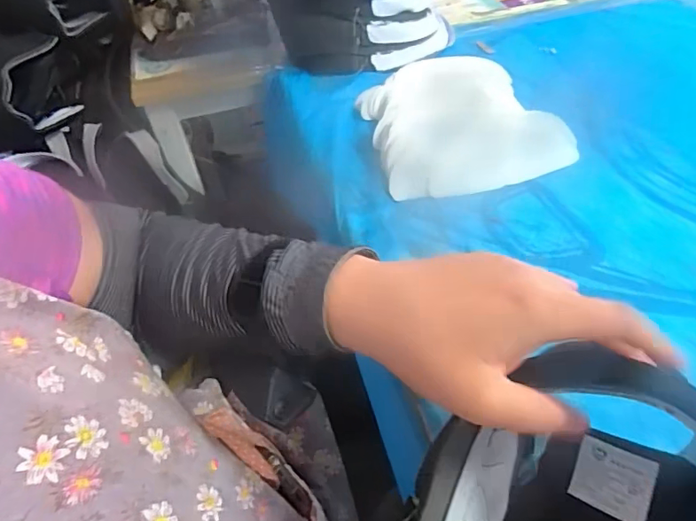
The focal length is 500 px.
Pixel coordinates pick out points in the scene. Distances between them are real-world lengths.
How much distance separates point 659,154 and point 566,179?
129 mm

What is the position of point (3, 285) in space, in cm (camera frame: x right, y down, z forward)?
(-15.5, 1.1, 23.1)

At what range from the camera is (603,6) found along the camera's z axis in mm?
844

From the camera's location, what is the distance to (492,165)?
55.6 cm

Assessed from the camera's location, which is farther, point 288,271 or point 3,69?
point 3,69

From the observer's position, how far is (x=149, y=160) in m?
0.822

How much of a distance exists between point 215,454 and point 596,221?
1.375 feet

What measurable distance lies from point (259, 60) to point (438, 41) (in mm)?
288

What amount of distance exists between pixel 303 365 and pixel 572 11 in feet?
2.467

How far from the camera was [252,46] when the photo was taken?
2.612ft

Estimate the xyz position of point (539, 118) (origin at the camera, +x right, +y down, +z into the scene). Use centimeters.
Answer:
(23.1, -17.2, 58.1)

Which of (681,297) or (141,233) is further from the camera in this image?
(681,297)

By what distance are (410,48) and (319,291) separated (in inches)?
23.57

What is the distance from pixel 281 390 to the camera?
282 mm

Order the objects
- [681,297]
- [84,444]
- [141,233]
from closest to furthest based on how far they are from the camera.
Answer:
[84,444], [141,233], [681,297]

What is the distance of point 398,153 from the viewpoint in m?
0.571

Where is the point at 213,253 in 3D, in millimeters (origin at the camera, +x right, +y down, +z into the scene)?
(-86, -5, 321)

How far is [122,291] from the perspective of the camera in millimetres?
353

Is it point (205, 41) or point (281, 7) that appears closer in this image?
point (281, 7)

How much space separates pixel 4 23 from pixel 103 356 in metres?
0.671

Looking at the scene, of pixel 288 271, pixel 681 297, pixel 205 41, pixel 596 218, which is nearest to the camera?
pixel 288 271

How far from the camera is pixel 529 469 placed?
0.335 m

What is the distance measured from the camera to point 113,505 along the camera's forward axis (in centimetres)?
22.7
